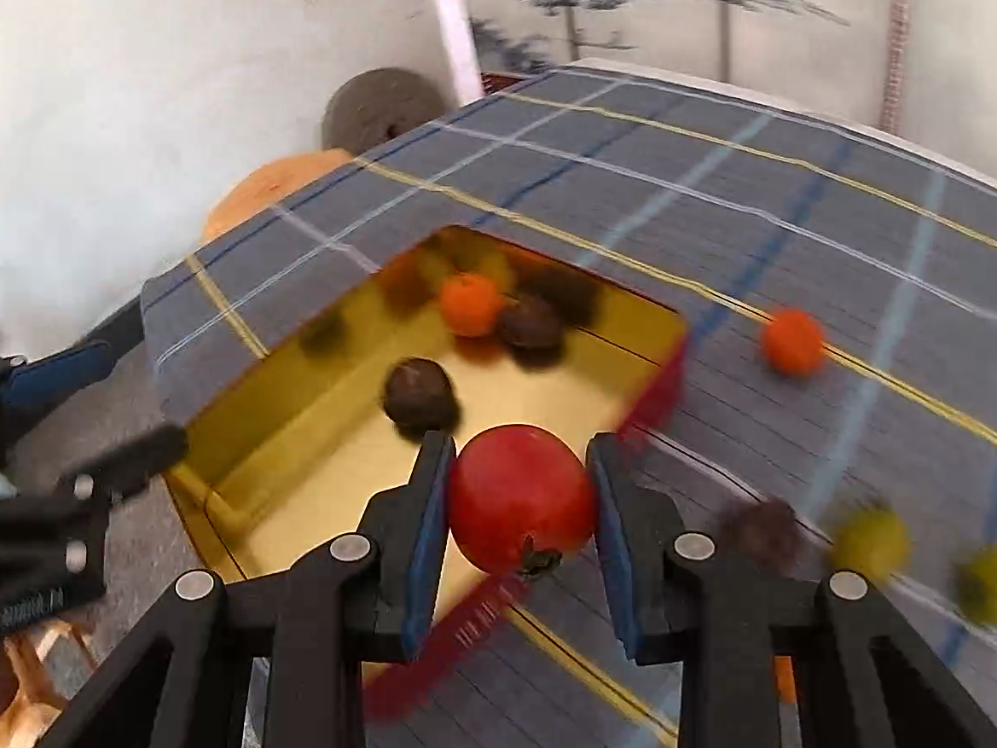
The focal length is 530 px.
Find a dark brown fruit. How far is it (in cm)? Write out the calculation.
Pixel: (420, 397)
Edge pixels: (382, 401), (453, 391)
Size in the image = √((453 − 382)² + (401 − 391)²) = 72 px
True size ≈ 3.9 cm
Distance = focal length × true size ÷ size in the image = 530 × 3.9 ÷ 72 = 28.7 cm
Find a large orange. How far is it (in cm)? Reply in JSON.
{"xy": [794, 344], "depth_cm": 24.8}
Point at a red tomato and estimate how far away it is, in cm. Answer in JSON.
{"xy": [519, 494], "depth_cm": 9.7}
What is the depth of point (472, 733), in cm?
15.8
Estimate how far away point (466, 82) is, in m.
1.838
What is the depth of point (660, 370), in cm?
22.2
